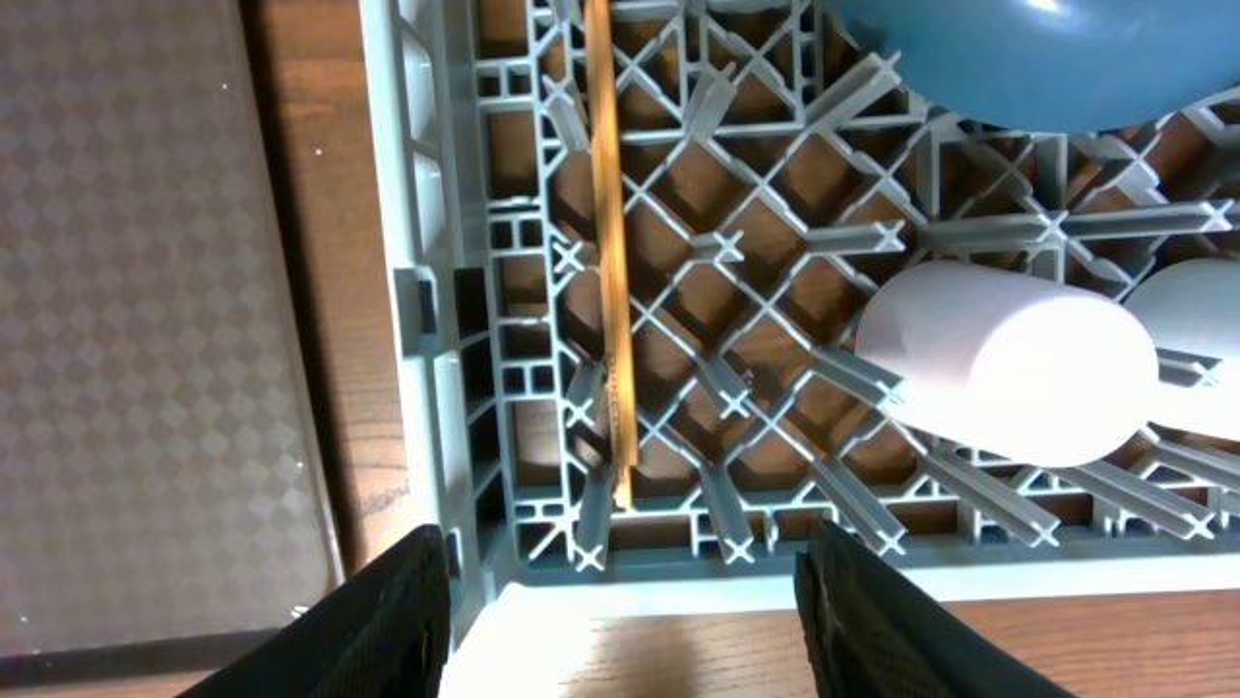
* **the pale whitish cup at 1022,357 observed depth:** 19.4 centimeters
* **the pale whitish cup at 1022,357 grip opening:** 6.0 centimeters
